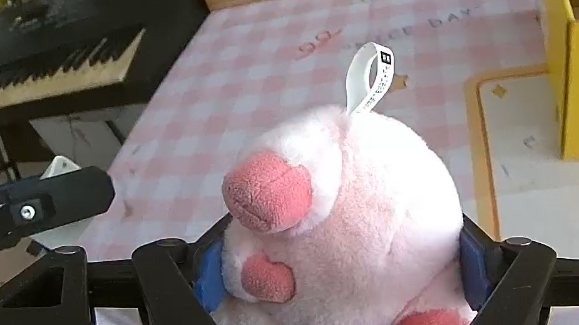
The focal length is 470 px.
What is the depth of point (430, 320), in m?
0.098
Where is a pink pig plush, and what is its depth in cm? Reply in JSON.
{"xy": [341, 238], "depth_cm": 10.0}
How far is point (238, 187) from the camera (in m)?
0.095
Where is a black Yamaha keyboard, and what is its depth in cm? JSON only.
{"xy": [97, 44], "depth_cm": 67.1}
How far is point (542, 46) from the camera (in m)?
0.406
